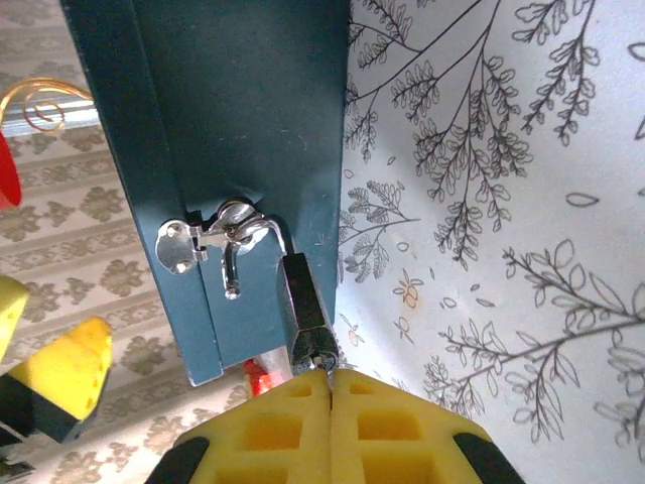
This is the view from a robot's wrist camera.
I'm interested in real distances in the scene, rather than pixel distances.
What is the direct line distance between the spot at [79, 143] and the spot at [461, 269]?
81.8 cm
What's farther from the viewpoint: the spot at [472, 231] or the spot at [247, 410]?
The spot at [472, 231]
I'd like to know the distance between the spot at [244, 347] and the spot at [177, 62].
12.4 cm
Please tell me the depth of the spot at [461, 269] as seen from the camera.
10.4 cm
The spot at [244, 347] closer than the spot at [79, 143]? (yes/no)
Yes
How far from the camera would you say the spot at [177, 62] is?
10.1 cm
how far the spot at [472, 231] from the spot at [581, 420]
4.6 cm
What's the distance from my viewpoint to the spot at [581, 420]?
8.2 cm
